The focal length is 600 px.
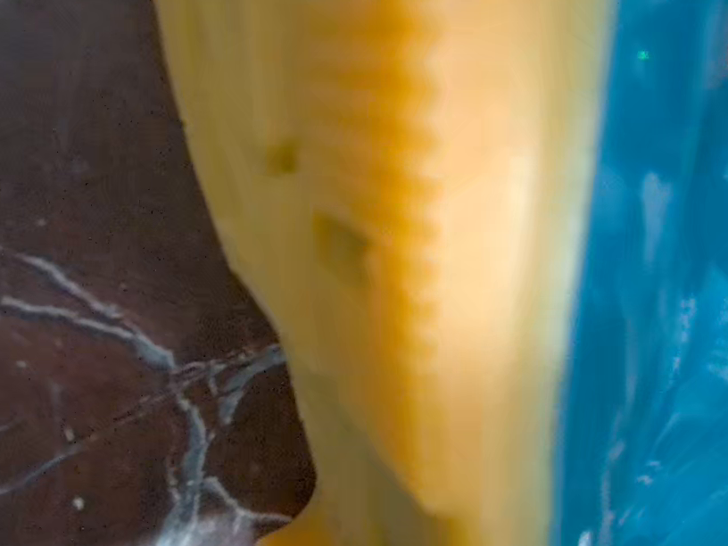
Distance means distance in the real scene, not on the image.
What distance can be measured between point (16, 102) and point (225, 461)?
66 millimetres

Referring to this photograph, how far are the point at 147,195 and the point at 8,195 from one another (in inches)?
0.76

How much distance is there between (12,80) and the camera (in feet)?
0.309

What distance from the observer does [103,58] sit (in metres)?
0.098

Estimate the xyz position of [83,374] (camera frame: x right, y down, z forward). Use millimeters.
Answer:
(-46, 16, 105)

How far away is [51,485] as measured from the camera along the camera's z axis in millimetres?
106

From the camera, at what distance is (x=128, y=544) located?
11.2cm

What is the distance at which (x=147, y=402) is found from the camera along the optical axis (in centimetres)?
10.9

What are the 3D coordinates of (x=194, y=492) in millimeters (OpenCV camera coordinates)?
(-31, 39, 115)

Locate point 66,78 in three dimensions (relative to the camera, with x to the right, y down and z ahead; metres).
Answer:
(-0.044, -0.027, 0.097)

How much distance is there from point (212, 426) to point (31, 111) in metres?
0.057

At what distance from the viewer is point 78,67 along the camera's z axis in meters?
0.097

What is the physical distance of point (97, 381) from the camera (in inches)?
4.16

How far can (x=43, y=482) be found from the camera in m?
0.105

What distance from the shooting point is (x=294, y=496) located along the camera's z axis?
123 millimetres

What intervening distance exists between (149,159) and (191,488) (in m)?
0.057
